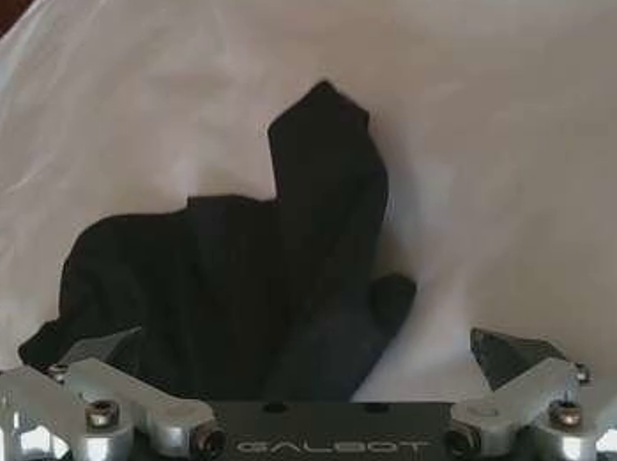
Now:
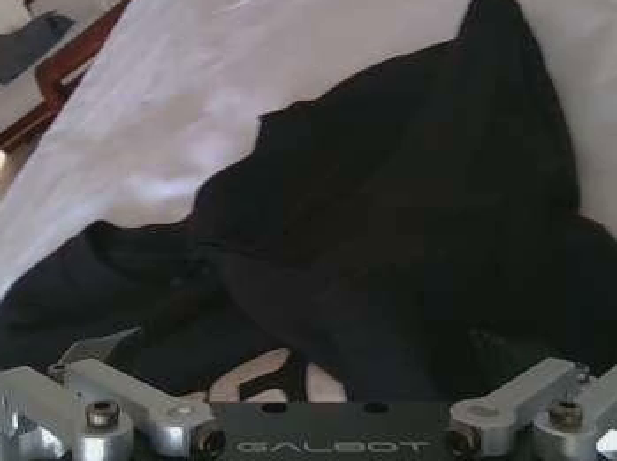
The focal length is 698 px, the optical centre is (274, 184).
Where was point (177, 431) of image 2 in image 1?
moved
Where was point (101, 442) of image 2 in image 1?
moved
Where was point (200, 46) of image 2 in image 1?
out of view
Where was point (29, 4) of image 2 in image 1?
out of view
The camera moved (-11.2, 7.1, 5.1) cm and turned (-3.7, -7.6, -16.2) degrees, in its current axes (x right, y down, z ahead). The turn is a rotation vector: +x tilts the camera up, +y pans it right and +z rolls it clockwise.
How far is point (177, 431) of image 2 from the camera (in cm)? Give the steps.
Same point in image 1: it moved, so can't triangulate
Estimated depth ≈ 12.3 cm
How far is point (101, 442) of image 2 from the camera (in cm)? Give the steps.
Same point in image 1: it moved, so can't triangulate
Estimated depth ≈ 12.0 cm
